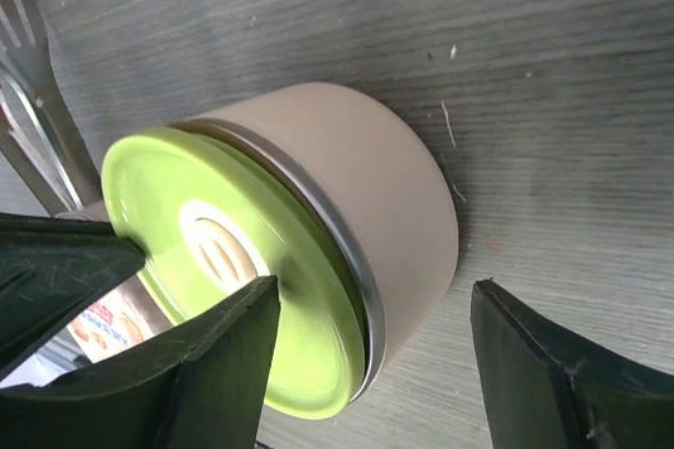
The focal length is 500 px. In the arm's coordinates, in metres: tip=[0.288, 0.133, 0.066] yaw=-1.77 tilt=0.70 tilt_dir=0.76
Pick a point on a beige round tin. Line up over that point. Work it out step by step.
Beige round tin: pixel (362, 198)
Where the gripper would land: (373, 288)
Error right in the image ≈ -0.009 m
Error up in the image ≈ 0.024 m
Image right, in the arm's axes = (cos(yaw), sin(yaw)) = (cos(-1.77), sin(-1.77)) = (-0.198, -0.980)
Image up, in the arm's axes = (-sin(yaw), cos(yaw)) = (0.980, -0.198)
Move = error right × image right + error up × image up = -0.009 × (-0.198, -0.980) + 0.024 × (0.980, -0.198) = (0.025, 0.004) m
Goal = tip + move = (0.288, 0.133) + (0.025, 0.004) = (0.313, 0.137) m
Length of the move = √(0.025² + 0.004²) = 0.025 m
Lined up before moving (within 0.02 m)? 0.025 ≥ 0.02, so no
